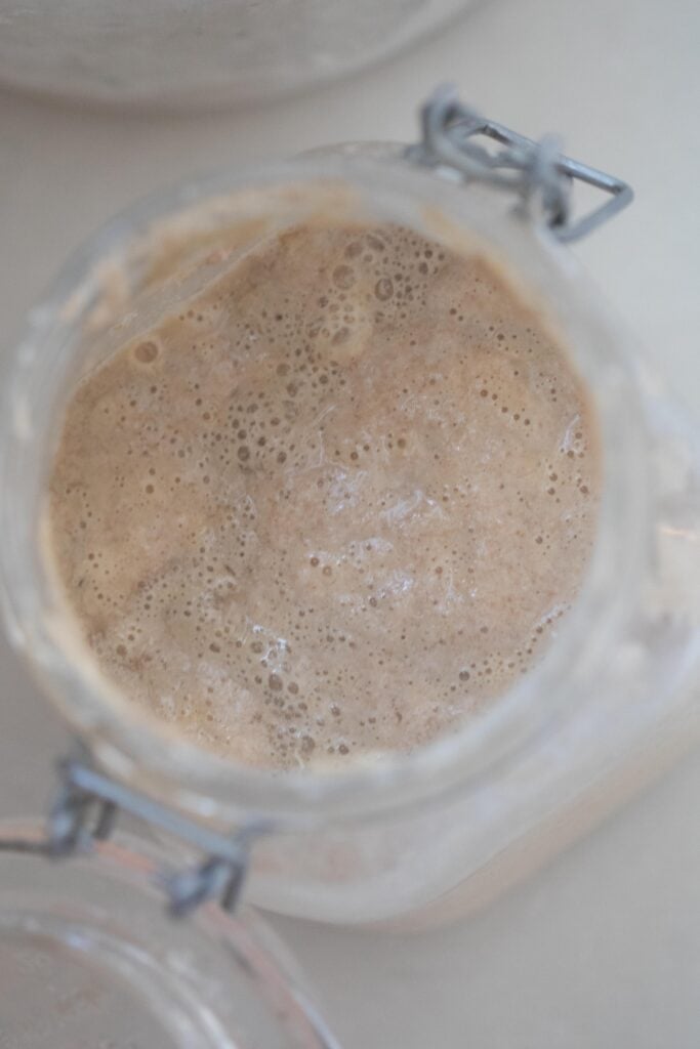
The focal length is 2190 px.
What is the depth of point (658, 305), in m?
0.424
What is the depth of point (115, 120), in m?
0.434
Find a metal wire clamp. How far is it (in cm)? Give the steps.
Pixel: (513, 164)
Edges: (421, 120), (614, 214)
Apparent size = √((614 − 421)² + (214 − 120)²) = 215 px
Real size ≈ 3.3 cm
Depth = focal length × real size / apparent size = 2190 × 3.3 / 215 = 33.6 cm
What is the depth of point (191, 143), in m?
0.434
